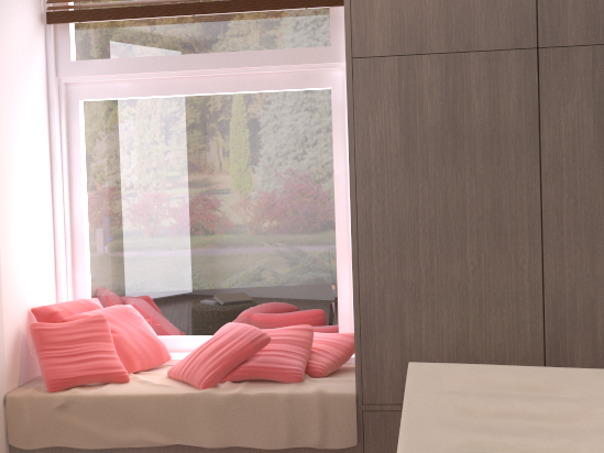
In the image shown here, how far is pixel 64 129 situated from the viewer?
450cm

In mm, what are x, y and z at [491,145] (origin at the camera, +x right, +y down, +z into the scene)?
(700, -299, 3644)

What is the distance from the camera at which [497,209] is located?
3651 mm

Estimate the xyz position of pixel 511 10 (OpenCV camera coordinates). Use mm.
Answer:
(766, -794, 3619)

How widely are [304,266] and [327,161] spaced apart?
1.62 feet

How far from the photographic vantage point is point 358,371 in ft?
12.2

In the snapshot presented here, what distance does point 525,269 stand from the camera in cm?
365

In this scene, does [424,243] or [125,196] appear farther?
[125,196]

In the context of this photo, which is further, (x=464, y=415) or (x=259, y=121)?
(x=259, y=121)

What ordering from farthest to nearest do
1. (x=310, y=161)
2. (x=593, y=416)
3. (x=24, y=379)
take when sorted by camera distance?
(x=310, y=161) → (x=24, y=379) → (x=593, y=416)

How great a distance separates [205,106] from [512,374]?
7.02 feet

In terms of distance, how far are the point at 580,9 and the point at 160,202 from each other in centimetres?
203

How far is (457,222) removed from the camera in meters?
3.67

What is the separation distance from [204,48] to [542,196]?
169cm

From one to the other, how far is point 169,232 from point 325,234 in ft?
2.38

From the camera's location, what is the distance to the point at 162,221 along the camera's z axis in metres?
4.53

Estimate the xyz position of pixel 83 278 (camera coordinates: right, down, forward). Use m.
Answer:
(-1.03, 0.25, 4.57)

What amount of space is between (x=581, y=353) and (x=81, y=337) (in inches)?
78.7

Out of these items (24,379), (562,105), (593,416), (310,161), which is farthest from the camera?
(310,161)

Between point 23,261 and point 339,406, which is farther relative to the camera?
point 23,261

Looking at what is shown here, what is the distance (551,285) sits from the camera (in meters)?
3.64

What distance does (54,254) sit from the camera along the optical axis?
4.47 metres

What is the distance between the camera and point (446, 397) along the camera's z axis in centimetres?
295
